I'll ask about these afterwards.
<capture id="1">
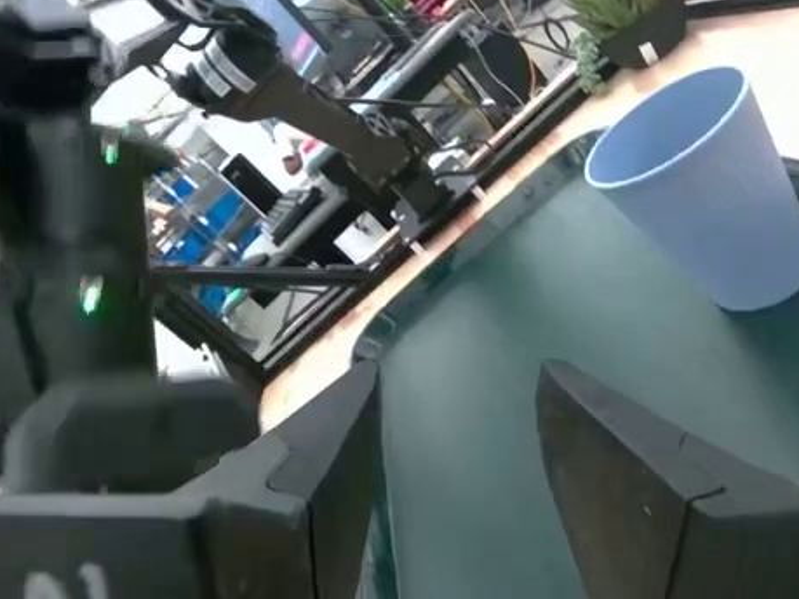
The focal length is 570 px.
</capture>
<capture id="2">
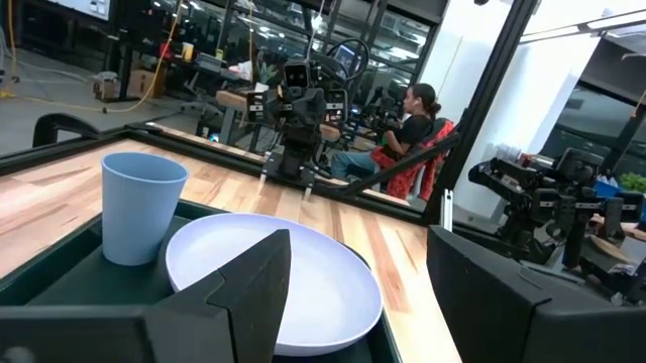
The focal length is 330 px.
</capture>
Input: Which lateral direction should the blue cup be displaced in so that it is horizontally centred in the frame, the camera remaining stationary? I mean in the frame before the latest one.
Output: left
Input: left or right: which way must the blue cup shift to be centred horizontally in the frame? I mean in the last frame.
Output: right
